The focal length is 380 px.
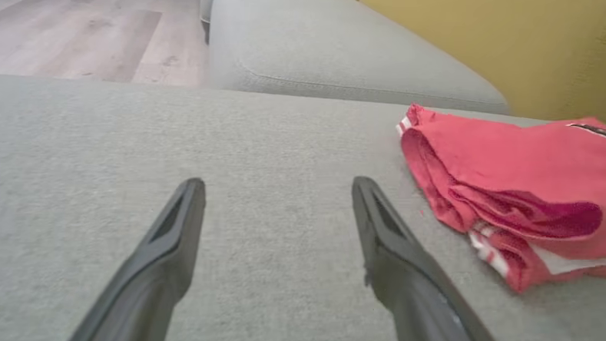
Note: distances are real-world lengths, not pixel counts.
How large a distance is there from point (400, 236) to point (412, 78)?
0.634m

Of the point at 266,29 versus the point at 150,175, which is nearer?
the point at 150,175

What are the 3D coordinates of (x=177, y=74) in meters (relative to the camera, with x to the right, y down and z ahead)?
(-0.466, -0.357, 1.352)

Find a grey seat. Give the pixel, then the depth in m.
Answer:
(322,43), 0.692 m

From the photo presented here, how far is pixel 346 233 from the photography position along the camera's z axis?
231 mm

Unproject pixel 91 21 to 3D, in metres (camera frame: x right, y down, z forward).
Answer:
(-1.016, -0.714, 1.690)

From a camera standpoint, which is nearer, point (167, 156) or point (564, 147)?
point (167, 156)

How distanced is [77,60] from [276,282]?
4.759ft

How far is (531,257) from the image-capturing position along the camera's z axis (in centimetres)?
21.5

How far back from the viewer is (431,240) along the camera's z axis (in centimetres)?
24.1

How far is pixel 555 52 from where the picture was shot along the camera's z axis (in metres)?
0.703

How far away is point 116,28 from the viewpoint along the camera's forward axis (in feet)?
5.518

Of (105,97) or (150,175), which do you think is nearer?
(150,175)

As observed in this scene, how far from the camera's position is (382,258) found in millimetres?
84

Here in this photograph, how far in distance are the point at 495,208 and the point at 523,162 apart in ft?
0.219

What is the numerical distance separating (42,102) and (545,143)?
1.342 feet

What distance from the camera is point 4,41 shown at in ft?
4.307

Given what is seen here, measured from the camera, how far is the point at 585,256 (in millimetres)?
222
